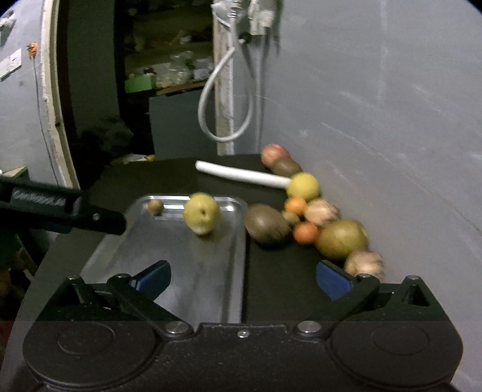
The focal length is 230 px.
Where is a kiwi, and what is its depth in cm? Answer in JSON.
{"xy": [267, 226], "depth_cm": 28.1}
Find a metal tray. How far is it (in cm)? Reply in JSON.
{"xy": [205, 290], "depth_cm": 23.7}
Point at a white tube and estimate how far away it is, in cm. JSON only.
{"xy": [236, 175], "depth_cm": 45.0}
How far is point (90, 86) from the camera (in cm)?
135.8
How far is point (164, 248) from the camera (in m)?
0.292
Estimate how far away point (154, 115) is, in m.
1.044
